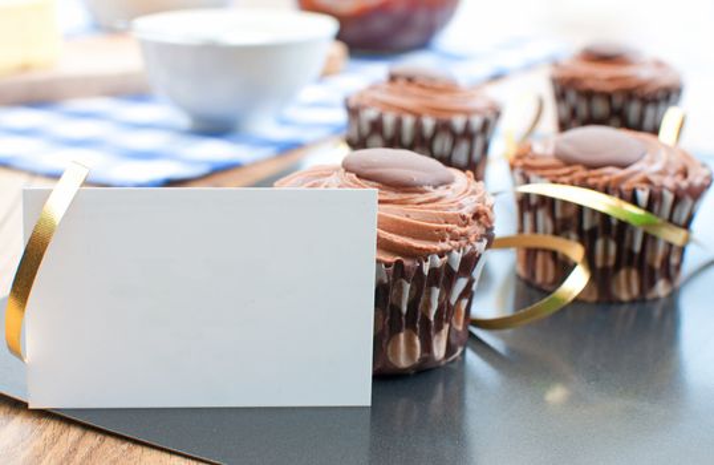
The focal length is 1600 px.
Prompt: Tell me the distance from the viewpoint to the blank white card.
A. 0.46 m B. 0.77 m C. 0.17 m D. 0.28 m
Response: A

Prompt: What is the longest dimension of the blank white card?
A. 0.15 m B. 0.10 m
Response: B

Prompt: What is the maximum extent of the chocolate frosting swirl near (x=413, y=207)?
A. 0.07 m B. 0.65 m C. 0.31 m D. 0.14 m
Response: A

Prompt: Which sits further from the lens, the cupcake wrapper near (x=605, y=243) or the curled gold ribbon near (x=39, y=253)?
A. the curled gold ribbon B. the cupcake wrapper
Response: B

Prompt: How long is the cupcake wrapper near (x=605, y=243) physically?
A. 0.08 m B. 0.04 m C. 0.03 m D. 0.06 m
Response: D

